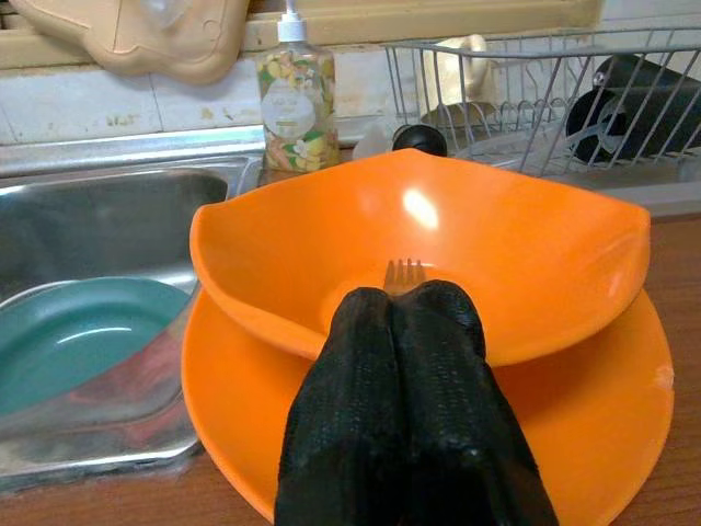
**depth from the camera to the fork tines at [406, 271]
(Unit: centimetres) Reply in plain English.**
Looking through the camera, the fork tines at [406, 271] is about 26.4 centimetres away.

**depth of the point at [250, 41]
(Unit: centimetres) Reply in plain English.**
Looking through the camera, the point at [250, 41] is about 55.1 centimetres away.

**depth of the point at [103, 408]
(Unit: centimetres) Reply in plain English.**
Looking through the camera, the point at [103, 408] is about 19.8 centimetres away.

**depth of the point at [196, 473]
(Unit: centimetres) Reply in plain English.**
Looking through the camera, the point at [196, 473] is about 17.1 centimetres away.

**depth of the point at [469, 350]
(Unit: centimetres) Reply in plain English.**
Looking through the camera, the point at [469, 350] is about 7.2 centimetres away.

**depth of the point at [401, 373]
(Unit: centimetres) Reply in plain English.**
Looking through the camera, the point at [401, 373] is about 6.9 centimetres away.

